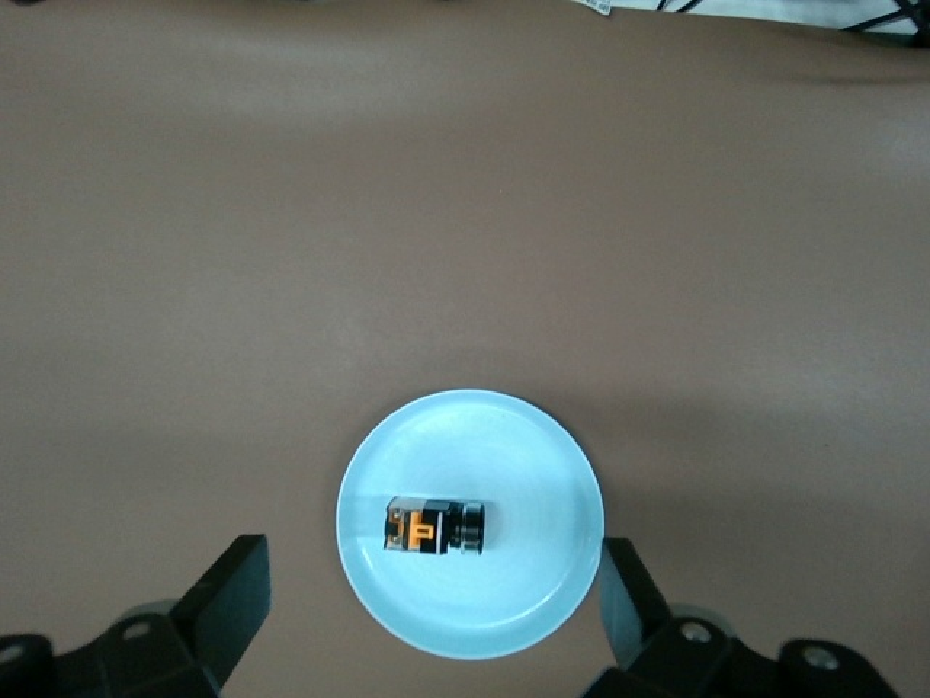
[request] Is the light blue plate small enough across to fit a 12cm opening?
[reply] No.
